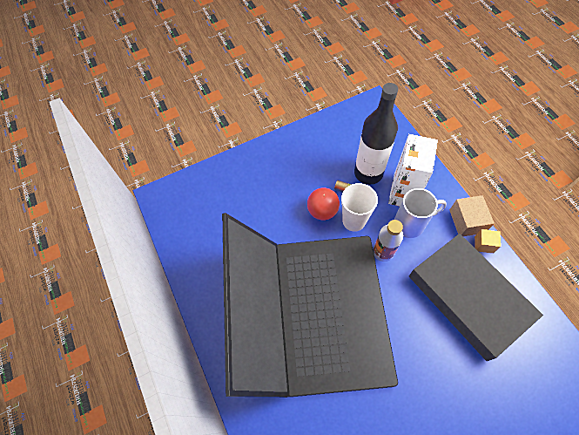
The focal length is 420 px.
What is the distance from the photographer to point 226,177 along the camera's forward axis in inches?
42.99

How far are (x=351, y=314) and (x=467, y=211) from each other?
1.191 feet

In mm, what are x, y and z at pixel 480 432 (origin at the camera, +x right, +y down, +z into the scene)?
(374, 422, 811)

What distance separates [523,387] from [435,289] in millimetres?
256

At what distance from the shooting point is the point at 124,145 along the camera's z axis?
229.8cm

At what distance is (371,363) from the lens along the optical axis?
863 millimetres

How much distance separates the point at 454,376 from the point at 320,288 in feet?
1.08

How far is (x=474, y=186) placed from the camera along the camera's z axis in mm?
2112

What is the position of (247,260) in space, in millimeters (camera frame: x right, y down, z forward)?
(-85, 87, 847)

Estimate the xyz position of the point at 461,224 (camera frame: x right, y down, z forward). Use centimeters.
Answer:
(40.3, 1.6, 97.2)

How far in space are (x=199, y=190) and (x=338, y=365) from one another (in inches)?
21.58

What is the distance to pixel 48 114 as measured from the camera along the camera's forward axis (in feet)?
7.92

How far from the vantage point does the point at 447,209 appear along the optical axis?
1.03m

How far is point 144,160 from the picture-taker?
224.7 cm

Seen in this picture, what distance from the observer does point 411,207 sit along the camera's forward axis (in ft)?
3.32

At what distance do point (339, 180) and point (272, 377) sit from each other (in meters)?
0.50

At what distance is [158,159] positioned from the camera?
224.7 centimetres

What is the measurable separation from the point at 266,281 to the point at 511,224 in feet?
5.22
